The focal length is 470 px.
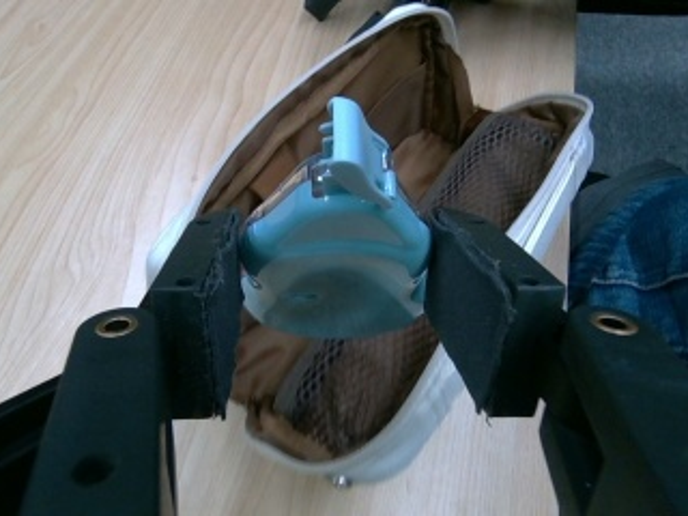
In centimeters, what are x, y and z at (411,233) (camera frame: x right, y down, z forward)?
(1.4, -0.5, 10.0)

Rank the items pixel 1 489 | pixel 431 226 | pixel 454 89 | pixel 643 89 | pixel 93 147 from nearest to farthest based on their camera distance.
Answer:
pixel 1 489, pixel 431 226, pixel 454 89, pixel 93 147, pixel 643 89

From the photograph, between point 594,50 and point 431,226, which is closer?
point 431,226

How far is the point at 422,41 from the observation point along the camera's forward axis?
0.838 ft

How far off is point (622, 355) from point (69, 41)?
1.397ft

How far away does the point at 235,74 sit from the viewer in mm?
343

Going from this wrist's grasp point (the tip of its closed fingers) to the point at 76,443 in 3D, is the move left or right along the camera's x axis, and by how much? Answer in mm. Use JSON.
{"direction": "left", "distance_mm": 25}

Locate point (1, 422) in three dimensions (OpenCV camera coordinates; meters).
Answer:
(-0.049, 0.024, 0.063)

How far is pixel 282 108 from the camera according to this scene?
19.0cm

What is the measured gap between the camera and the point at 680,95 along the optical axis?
4.132 feet

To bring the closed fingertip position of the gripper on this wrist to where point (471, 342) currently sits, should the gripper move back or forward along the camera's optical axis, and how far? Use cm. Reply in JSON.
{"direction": "back", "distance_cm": 1.8}

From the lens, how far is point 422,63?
26.4cm

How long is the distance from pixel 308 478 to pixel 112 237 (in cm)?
18.0

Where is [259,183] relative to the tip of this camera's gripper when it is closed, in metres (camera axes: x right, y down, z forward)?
(-0.030, -0.026, 0.080)

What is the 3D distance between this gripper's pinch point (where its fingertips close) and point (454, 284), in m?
0.03

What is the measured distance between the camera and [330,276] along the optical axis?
10.4cm

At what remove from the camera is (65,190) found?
28.9cm

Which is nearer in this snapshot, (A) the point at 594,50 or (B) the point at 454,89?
(B) the point at 454,89

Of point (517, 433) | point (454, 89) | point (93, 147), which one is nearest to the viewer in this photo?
point (517, 433)

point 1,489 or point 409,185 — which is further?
point 409,185

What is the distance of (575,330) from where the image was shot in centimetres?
7.4

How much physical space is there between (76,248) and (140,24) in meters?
0.21

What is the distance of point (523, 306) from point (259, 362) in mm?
186

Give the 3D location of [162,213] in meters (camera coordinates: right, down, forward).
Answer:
(-0.115, -0.028, 0.286)

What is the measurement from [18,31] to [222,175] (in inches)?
12.78

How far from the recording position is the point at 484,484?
22.4 centimetres

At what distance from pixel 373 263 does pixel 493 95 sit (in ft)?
0.94
